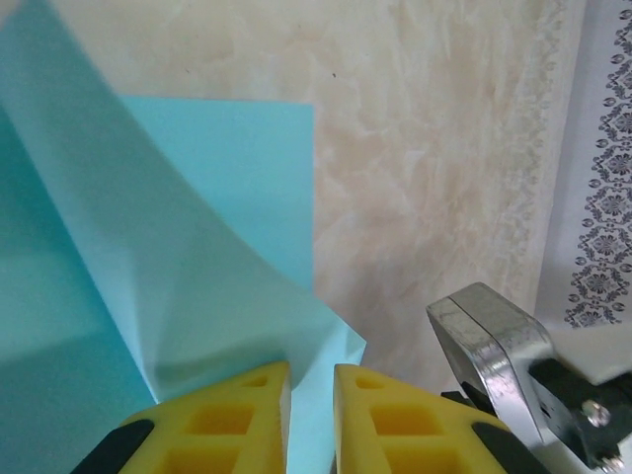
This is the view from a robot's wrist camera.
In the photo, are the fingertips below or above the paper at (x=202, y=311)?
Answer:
In the photo, the fingertips are below the paper at (x=202, y=311).
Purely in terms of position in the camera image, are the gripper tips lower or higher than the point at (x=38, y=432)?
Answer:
In the camera image, the gripper tips appear higher than the point at (x=38, y=432).
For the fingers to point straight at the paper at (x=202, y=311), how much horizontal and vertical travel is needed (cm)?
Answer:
Roughly 2.1 cm left and 2.6 cm up.
